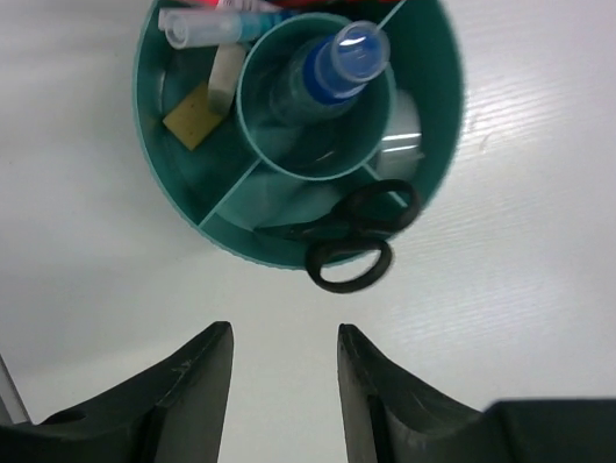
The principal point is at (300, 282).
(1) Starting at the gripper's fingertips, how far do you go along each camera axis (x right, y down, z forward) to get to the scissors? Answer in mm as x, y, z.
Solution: [34, -38, 50]
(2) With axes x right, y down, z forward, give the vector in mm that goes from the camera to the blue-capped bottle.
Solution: [8, -70, 156]
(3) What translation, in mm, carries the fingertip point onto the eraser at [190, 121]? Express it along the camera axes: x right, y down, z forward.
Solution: [-53, -102, 93]
